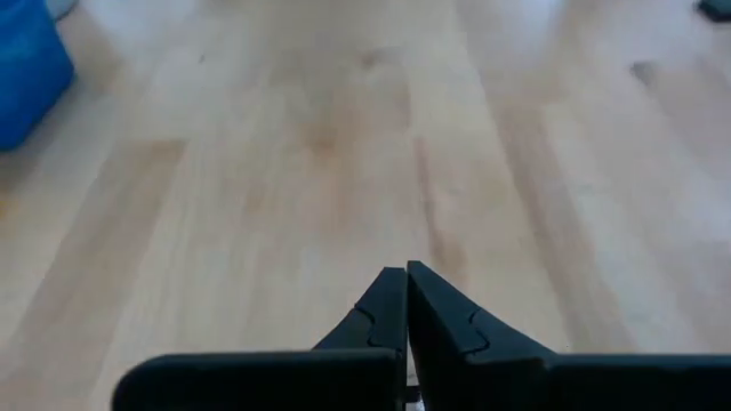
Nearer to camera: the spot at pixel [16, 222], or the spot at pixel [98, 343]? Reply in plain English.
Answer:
Between the spot at pixel [16, 222] and the spot at pixel [98, 343], the lens is nearest to the spot at pixel [98, 343].
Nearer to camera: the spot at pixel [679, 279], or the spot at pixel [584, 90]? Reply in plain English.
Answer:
Between the spot at pixel [679, 279] and the spot at pixel [584, 90], the lens is nearest to the spot at pixel [679, 279].
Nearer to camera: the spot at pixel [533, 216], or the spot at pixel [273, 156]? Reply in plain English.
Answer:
Between the spot at pixel [533, 216] and the spot at pixel [273, 156], the lens is nearest to the spot at pixel [533, 216].
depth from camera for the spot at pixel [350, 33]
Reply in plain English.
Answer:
In this image, the depth of the spot at pixel [350, 33] is roughly 279mm.
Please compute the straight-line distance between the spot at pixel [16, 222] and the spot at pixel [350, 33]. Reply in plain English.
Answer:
Taking depth into account, the spot at pixel [16, 222] and the spot at pixel [350, 33] are 238mm apart.
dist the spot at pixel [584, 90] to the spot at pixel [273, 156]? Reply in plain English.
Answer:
The distance of the spot at pixel [584, 90] from the spot at pixel [273, 156] is about 185mm.
